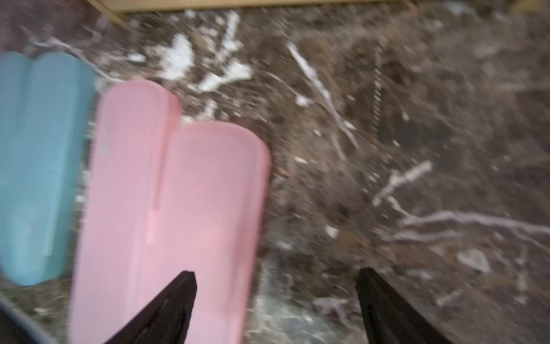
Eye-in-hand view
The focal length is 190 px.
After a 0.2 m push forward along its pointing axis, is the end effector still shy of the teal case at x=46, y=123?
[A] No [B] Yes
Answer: A
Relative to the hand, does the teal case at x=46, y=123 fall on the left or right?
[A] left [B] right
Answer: A
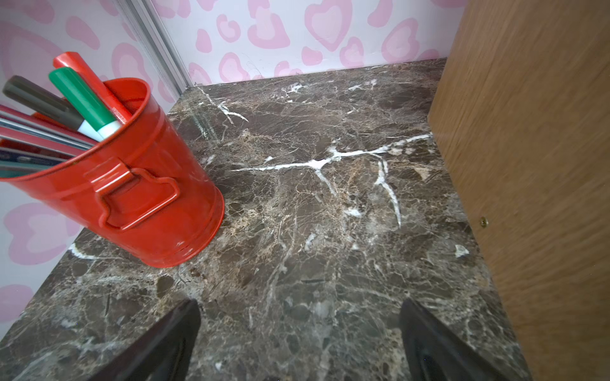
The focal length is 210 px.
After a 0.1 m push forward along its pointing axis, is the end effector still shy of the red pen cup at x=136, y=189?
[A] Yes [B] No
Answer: B
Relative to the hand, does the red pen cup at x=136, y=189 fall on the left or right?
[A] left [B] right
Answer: A
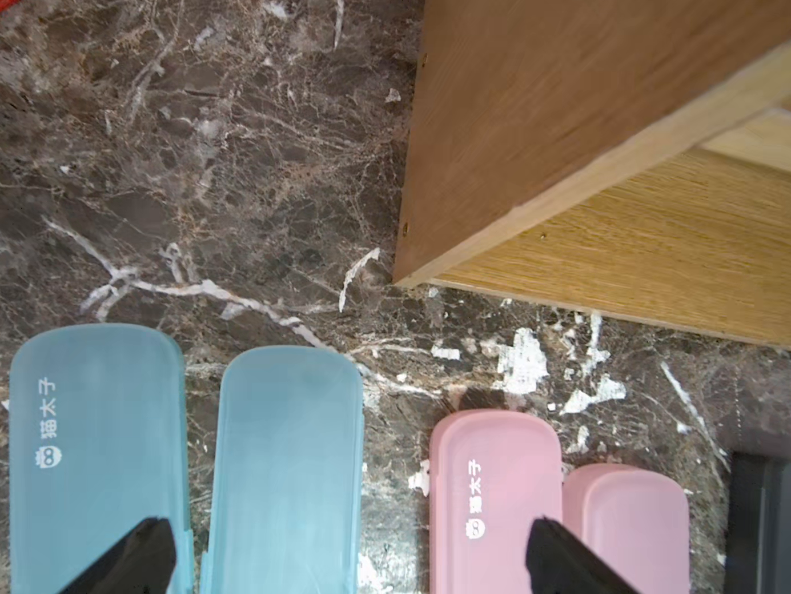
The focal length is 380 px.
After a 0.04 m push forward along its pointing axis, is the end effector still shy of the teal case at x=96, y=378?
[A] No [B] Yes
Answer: B
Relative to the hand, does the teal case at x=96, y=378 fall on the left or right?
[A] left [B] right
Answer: A
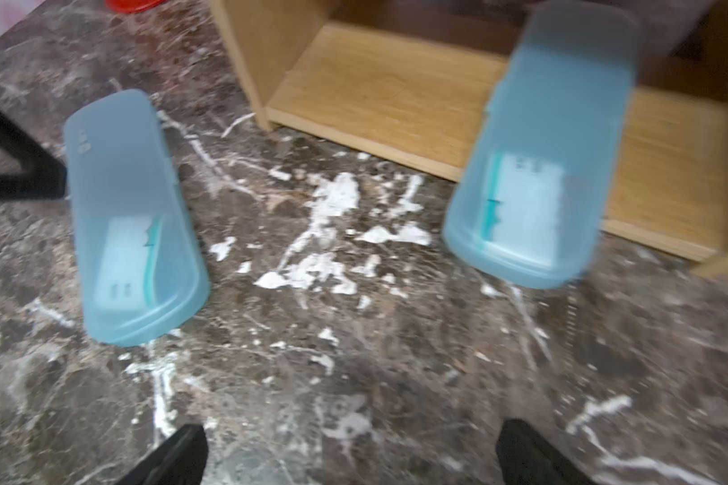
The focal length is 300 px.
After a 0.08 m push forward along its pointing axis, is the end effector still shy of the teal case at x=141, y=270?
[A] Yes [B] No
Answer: A
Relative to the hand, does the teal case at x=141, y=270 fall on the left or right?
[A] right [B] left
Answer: B
